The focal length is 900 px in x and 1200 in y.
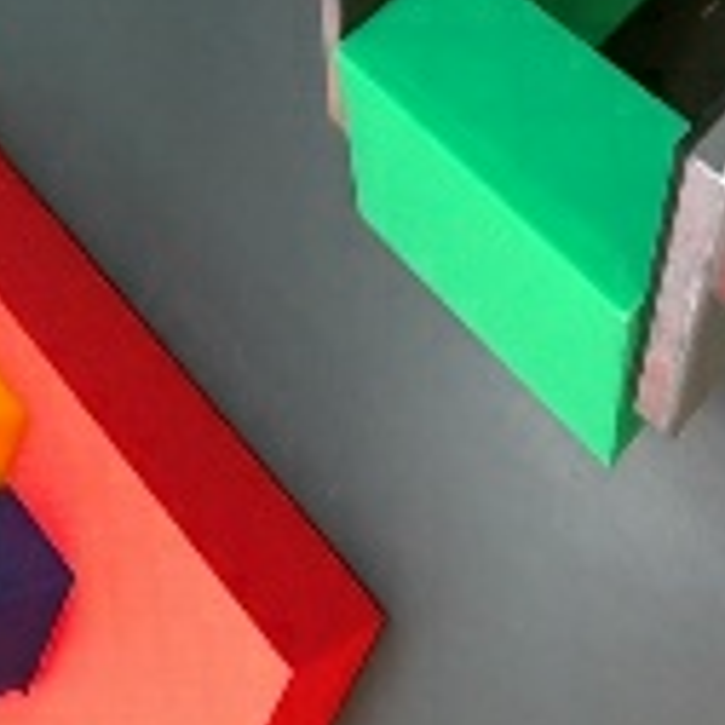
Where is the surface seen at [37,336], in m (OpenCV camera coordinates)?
(-0.090, -0.005, 0.263)

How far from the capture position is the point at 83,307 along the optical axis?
0.951ft

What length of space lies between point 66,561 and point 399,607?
93mm

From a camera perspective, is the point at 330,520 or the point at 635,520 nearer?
the point at 635,520

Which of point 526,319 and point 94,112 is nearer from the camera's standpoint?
point 526,319

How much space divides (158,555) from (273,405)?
6.0cm

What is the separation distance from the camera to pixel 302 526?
273 millimetres

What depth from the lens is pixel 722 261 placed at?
11.0 cm

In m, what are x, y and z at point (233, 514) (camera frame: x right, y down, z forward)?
(-0.035, 0.032, 0.255)

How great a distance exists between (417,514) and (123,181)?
0.134 m

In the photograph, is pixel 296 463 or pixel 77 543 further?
pixel 296 463

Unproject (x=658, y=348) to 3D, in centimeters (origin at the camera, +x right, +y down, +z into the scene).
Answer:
(4.2, -0.2, 12.3)

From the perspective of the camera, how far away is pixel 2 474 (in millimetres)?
263

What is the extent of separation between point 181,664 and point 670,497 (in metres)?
0.130

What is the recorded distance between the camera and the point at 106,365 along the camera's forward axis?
0.272 metres

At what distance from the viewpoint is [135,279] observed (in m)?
0.311

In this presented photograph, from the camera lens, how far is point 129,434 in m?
0.254

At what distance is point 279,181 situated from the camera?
28.4cm

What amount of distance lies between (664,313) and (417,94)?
2.03 inches

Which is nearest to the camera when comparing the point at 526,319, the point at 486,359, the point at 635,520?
the point at 526,319

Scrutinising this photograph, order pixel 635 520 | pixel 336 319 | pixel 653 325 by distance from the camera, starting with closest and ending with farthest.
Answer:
pixel 653 325, pixel 635 520, pixel 336 319

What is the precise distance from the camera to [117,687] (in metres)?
0.245

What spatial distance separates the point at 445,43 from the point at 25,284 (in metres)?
0.171
